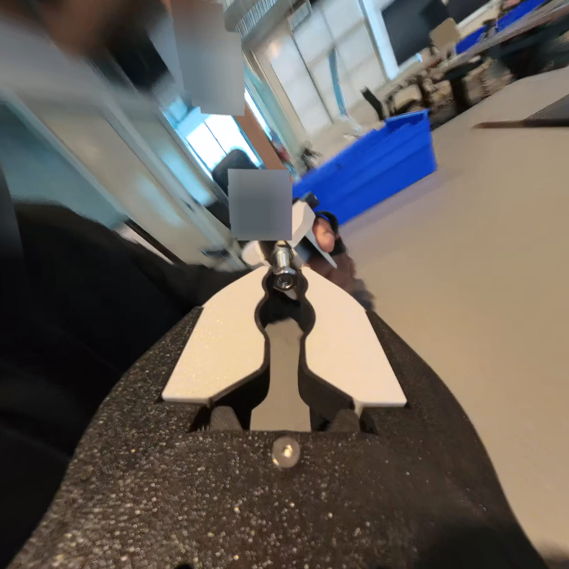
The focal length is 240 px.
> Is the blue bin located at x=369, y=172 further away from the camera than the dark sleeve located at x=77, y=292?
Yes
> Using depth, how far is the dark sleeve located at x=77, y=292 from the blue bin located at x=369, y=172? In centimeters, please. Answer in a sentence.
The 3D distance between the dark sleeve located at x=77, y=292 and the blue bin located at x=369, y=172 comes to 48.7 centimeters.
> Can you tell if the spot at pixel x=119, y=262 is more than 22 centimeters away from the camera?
Yes
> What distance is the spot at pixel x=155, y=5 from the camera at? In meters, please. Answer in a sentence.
The spot at pixel x=155, y=5 appears at a camera distance of 3.028 meters.
